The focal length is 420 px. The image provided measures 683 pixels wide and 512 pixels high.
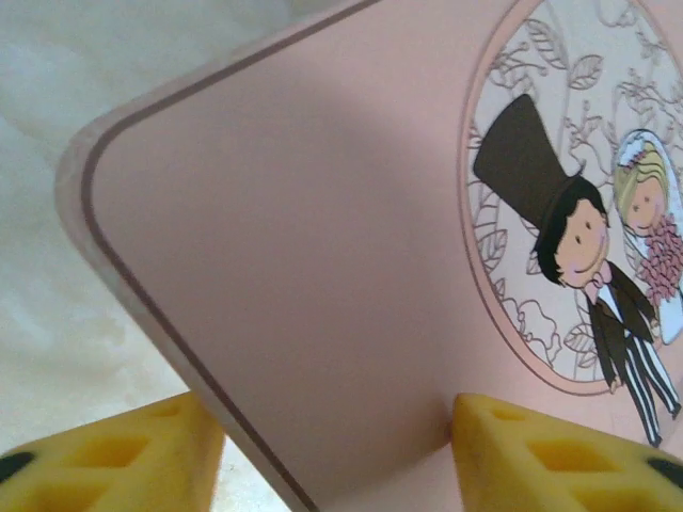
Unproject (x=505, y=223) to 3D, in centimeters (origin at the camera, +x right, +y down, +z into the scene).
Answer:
(4.2, -0.9, 10.2)

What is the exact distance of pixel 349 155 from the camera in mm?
83

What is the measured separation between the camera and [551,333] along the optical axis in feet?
0.358

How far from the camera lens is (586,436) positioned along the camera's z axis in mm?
71

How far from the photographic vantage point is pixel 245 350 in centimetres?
7.4

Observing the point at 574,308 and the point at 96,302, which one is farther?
the point at 96,302

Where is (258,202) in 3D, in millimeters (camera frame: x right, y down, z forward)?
(-14, -10, 75)

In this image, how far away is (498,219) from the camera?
0.331ft

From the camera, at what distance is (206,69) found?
0.234 ft

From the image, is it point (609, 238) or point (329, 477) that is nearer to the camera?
point (329, 477)

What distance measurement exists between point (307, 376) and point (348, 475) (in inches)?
0.89

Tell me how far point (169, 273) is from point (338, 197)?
0.034 meters

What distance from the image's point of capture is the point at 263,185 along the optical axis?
0.248 ft

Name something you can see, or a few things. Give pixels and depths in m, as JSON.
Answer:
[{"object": "bride", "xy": [651, 236], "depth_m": 0.131}, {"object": "pink tin", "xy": [321, 245], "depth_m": 0.081}]

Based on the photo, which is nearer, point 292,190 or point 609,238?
point 292,190

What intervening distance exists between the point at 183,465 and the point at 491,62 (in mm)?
108

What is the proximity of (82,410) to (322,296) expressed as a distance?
0.344 ft

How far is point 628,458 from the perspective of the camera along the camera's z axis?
6.4cm
